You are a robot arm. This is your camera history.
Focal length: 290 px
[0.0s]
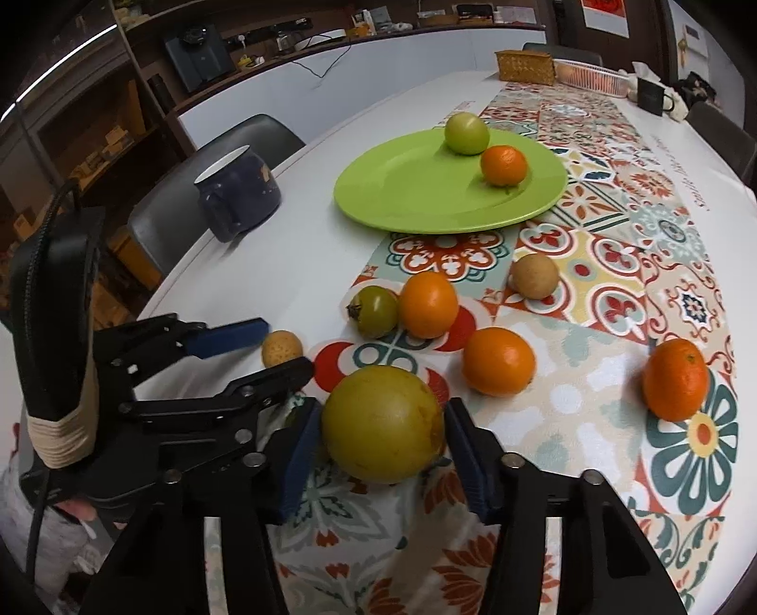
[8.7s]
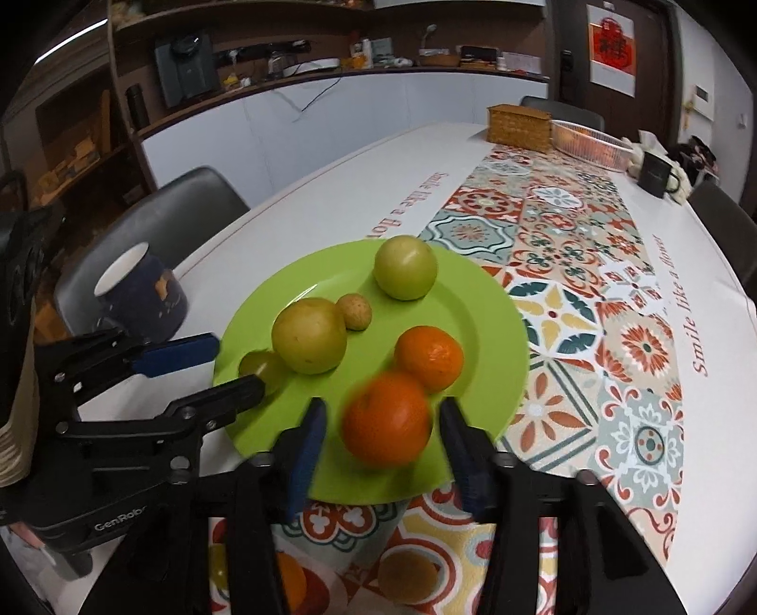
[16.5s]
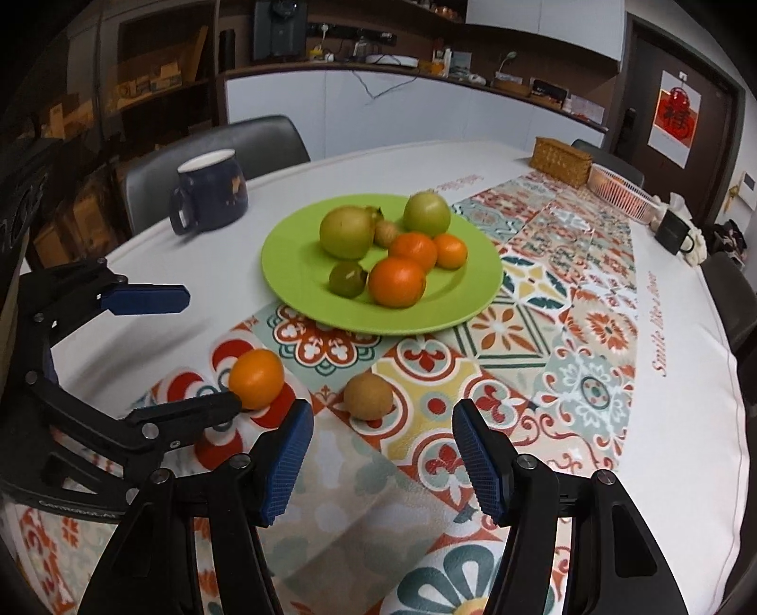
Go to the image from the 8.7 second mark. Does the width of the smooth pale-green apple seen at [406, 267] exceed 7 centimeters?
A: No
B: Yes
A: No
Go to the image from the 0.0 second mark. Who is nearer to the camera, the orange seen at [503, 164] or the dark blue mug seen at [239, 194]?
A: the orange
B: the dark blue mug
A: the orange
